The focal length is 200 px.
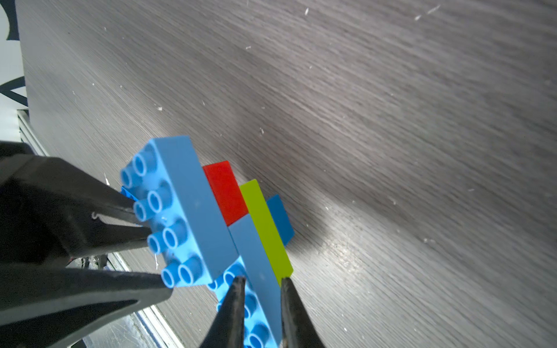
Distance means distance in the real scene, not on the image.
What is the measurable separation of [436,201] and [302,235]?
0.082 meters

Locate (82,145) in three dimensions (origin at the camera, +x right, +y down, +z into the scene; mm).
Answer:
(-295, -43, 304)

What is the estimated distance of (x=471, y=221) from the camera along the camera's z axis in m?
0.096

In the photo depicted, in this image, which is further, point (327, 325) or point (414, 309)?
point (327, 325)

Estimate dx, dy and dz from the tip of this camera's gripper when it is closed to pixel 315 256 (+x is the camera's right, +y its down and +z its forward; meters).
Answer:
(0.031, 0.005, 0.048)

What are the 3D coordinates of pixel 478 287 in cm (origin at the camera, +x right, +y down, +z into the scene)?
(10.6, 5.4, 10.0)

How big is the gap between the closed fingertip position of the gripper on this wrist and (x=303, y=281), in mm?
68

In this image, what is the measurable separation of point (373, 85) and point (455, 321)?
5.08 inches

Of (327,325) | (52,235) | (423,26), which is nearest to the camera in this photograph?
(423,26)

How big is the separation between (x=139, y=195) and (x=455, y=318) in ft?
0.580

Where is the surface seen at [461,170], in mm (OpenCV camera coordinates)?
(92, -2, 94)

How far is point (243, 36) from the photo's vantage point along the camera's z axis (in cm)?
13.5

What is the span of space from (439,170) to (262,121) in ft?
0.352

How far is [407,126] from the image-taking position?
101mm

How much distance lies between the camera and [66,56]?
27.0 centimetres

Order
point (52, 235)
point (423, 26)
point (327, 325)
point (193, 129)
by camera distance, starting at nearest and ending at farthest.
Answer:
1. point (423, 26)
2. point (52, 235)
3. point (327, 325)
4. point (193, 129)

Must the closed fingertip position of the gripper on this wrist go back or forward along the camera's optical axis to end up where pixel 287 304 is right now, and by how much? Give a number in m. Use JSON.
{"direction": "back", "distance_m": 0.018}

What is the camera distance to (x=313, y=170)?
0.130m

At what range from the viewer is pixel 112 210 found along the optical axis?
0.105 metres

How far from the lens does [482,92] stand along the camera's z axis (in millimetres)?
85

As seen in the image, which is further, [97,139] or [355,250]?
[97,139]

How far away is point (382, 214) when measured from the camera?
115 millimetres

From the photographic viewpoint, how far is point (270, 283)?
0.106 m

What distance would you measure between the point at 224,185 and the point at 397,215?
0.321 ft

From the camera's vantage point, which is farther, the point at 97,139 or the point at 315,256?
the point at 97,139

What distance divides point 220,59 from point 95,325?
0.164 m

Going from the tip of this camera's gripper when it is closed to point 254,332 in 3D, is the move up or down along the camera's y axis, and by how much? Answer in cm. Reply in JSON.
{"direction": "down", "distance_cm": 2.3}
